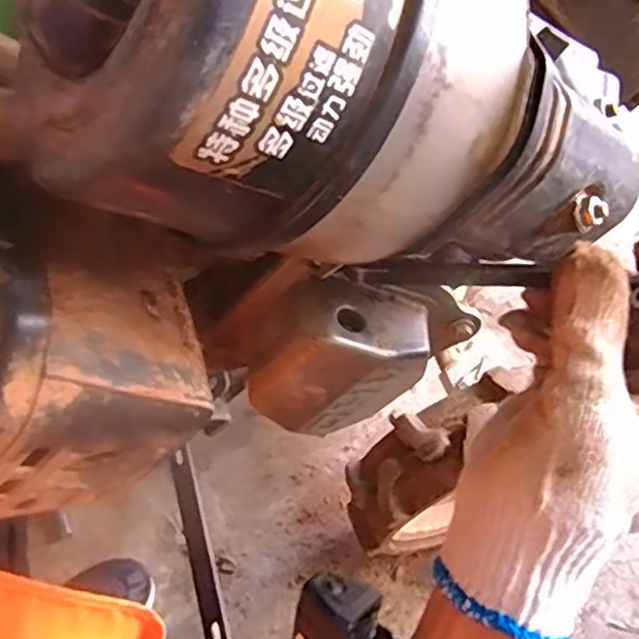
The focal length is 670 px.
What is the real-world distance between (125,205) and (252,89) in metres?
0.053

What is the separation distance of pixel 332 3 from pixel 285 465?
84.4 centimetres

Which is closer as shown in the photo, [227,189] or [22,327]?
[227,189]

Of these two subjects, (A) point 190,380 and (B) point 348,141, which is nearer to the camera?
(B) point 348,141

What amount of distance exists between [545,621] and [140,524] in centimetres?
74.3

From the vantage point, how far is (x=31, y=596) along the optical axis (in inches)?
19.44

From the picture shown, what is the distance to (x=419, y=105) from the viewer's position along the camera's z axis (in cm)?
17.1

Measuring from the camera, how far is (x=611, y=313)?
0.252 metres

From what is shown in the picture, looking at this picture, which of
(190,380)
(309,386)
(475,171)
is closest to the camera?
(475,171)

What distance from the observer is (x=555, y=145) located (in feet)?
0.690

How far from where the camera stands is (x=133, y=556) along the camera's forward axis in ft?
2.947

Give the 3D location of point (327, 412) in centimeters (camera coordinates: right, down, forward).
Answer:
(0.5, 4.2, 31.9)

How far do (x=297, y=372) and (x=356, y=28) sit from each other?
0.171 metres

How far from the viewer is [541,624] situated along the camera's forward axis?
0.260 meters

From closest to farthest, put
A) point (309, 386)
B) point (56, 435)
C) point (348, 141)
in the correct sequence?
point (348, 141)
point (56, 435)
point (309, 386)

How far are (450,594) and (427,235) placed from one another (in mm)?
157

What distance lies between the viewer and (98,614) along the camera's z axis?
545 mm

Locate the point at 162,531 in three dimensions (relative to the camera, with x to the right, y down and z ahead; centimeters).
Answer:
(-20.1, 27.3, 92.6)

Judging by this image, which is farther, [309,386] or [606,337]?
[309,386]

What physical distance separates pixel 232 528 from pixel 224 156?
834mm

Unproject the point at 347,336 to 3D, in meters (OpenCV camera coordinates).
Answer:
(0.012, 0.006, 0.287)

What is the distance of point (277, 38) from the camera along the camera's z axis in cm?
14.6

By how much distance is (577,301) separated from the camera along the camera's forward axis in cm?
25.3
